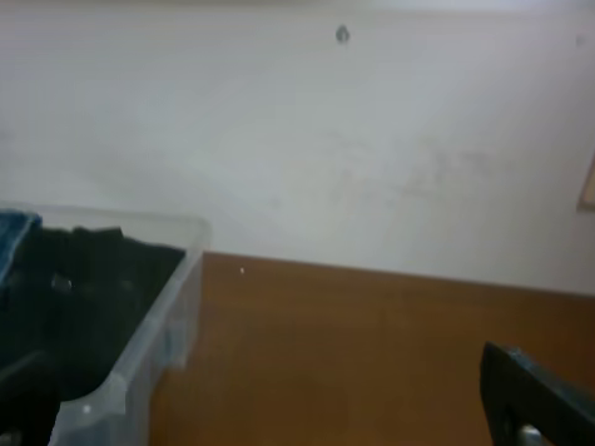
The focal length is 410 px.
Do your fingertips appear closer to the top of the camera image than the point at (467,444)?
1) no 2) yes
2)
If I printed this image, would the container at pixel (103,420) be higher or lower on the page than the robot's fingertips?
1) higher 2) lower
2)
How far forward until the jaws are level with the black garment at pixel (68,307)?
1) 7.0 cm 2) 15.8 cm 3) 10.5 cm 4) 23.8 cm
2)
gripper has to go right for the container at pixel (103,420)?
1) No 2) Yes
1)
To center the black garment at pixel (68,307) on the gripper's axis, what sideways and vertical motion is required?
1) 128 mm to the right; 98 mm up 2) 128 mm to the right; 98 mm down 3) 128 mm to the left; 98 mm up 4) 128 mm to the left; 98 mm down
4)
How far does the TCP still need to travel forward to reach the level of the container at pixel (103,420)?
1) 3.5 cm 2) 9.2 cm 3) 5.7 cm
2)
